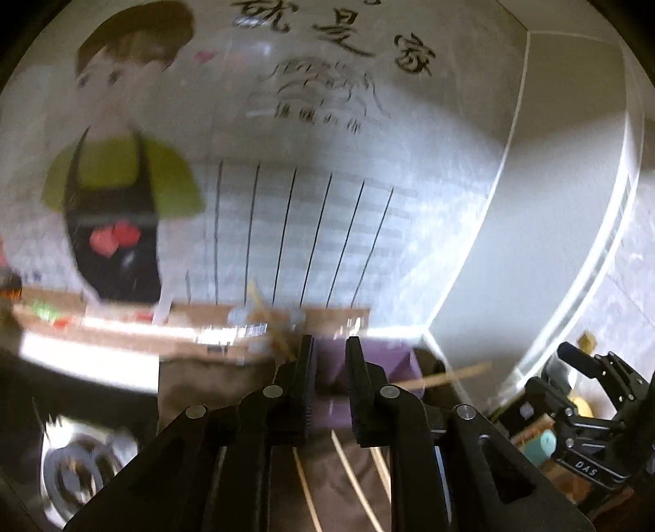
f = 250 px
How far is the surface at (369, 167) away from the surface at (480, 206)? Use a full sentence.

The direct distance between the surface at (369, 167) and the surface at (480, 206) works out to 20.9 cm.

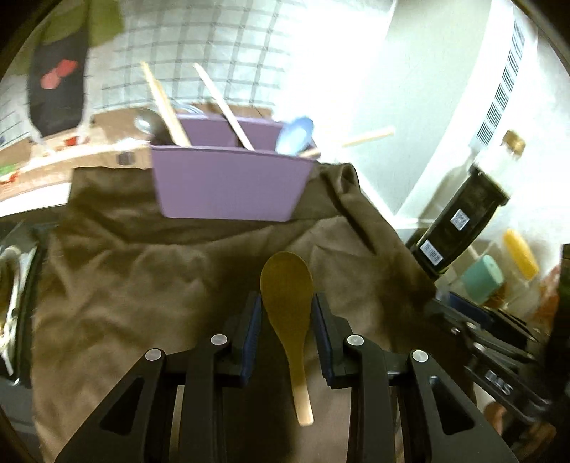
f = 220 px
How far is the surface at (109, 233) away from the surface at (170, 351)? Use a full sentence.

The direct distance between the surface at (109, 233) and the surface at (170, 351) works out to 15.7 cm.

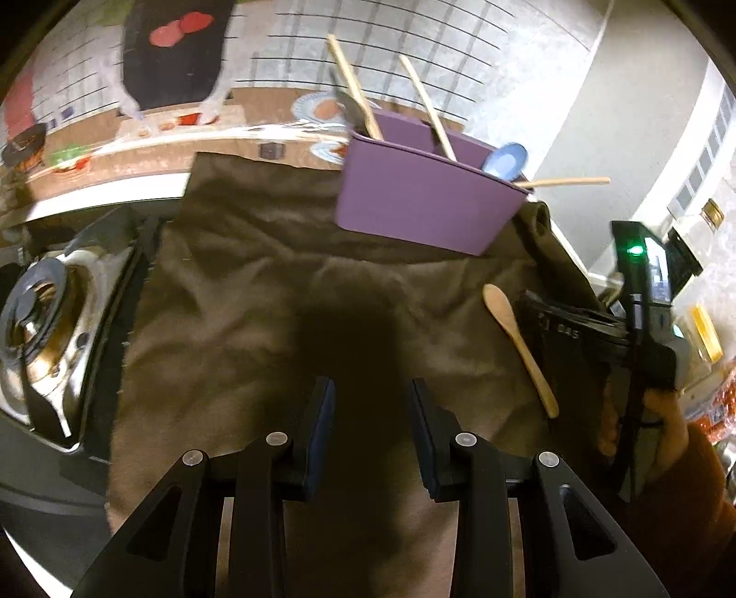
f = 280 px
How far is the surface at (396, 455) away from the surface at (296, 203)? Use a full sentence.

The direct distance between the surface at (396, 455) and the surface at (296, 203) works out to 25.4 cm.

